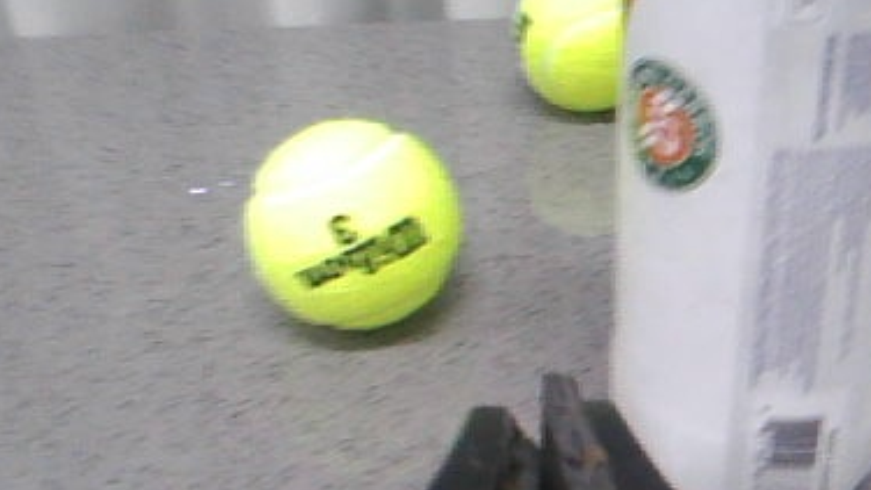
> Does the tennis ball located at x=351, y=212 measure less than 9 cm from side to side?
Yes
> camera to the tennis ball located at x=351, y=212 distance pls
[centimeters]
About 34.2 cm
